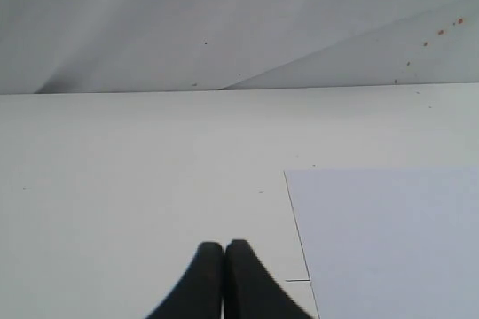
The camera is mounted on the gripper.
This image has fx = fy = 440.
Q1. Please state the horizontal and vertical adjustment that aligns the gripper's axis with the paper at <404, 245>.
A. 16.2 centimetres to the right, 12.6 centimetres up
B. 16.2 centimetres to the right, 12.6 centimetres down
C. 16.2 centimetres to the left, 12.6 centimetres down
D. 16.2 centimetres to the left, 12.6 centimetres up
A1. B

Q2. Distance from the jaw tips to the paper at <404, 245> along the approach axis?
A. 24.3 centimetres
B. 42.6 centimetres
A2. A

